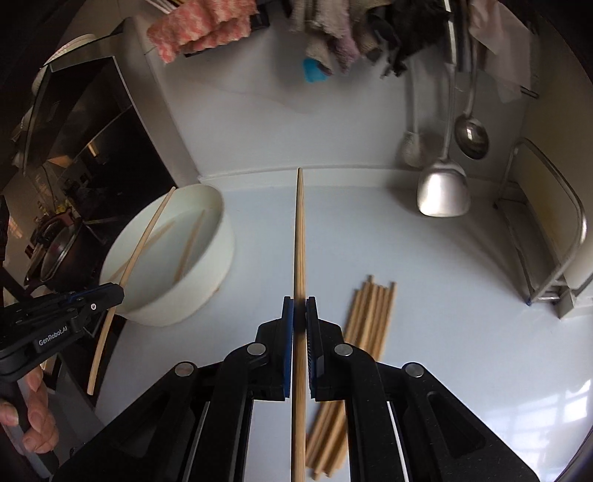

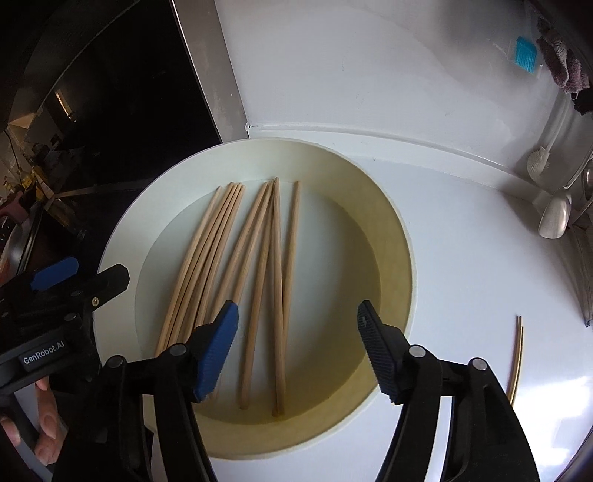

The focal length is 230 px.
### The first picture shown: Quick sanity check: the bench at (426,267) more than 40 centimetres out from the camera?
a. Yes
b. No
b.

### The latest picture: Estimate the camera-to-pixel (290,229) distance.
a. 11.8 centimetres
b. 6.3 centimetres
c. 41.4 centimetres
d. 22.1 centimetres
d.

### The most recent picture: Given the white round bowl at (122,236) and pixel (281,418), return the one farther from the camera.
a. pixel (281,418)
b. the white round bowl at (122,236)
b.

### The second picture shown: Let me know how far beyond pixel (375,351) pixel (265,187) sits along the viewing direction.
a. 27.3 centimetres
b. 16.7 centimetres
b.

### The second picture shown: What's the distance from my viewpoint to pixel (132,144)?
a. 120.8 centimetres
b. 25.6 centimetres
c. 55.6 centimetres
b.

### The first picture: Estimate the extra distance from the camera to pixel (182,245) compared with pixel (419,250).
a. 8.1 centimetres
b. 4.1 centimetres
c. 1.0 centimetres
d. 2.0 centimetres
a.

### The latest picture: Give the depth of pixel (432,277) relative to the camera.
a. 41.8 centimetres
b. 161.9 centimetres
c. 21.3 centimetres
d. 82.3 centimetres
c.

